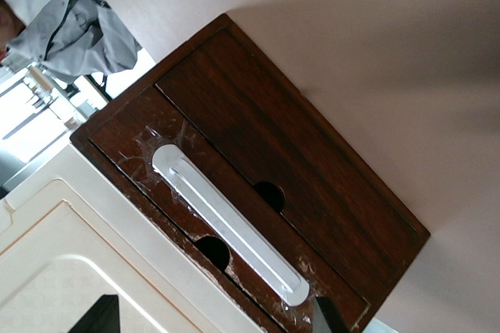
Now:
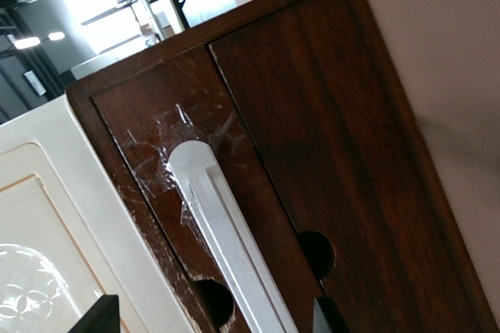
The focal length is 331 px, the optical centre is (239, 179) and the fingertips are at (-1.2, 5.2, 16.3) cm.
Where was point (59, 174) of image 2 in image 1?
[80, 195]
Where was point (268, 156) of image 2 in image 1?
[216, 141]
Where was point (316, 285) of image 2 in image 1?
[278, 216]
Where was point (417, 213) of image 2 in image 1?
[325, 148]
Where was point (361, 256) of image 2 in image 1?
[301, 188]
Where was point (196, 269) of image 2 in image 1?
[195, 232]
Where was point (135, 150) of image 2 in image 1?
[128, 164]
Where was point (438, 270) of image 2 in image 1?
[353, 181]
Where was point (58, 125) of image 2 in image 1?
[71, 162]
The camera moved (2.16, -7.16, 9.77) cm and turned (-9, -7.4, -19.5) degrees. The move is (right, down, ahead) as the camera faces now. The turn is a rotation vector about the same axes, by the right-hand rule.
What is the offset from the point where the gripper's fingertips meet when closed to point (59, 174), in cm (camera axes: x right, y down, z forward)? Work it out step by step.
In image 1: (80, 195)
Lens distortion: small
Without the rotation = (80, 195) rotated by (9, 7.4, 19.5) degrees = (139, 99)
Parallax in x = 139 − 59 = 80 px
Pixels from centre = 139 − 239 = -100 px
Depth = (focal length × move right − pixels from centre × move ahead) / parallax = (331 × 2.16 − (-100) × 9.77) / 80 = (714.96 − (-977)) / 80 = 1691.96 / 80 = 21.1 cm
Right of the camera = (x − centre x) × depth / focal length = (59 − 239) × 21.1 / 331 = -11.5 cm
Down from the camera = (y − centre y) × depth / focal length = (174 − 179) × 21.1 / 331 = -0.3 cm
Offset = (right, down, depth) − fingertips = (-11.5, -0.3, 21.1) − (-1.2, 5.2, 16.3) = (-10.3, -5.5, 4.8) cm
Between the fingers? no
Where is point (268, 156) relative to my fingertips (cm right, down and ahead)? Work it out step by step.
In image 1: (216, 141)
Lens distortion: small
Without the rotation = (216, 141) rotated by (9, 7.4, 19.5) degrees = (282, 89)
Parallax in y = 89 − 156 = -67 px
Pixels from centre = 89 − 179 = -90 px
Depth = (focal length × move down − pixels from centre × move ahead) / parallax = (331 × (-7.16) − (-90) × 9.77) / (-67) = (-2369.96 − (-879.3)) / (-67) = -1490.66 / (-67) = 22.2 cm
Right of the camera = (x − centre x) × depth / focal length = (268 − 239) × 22.2 / 331 = 1.9 cm
Down from the camera = (y − centre y) × depth / focal length = (156 − 179) × 22.2 / 331 = -1.5 cm
Offset = (right, down, depth) − fingertips = (1.9, -1.5, 22.2) − (-1.2, 5.2, 16.3) = (3.1, -6.7, 5.9) cm
Between the fingers? no
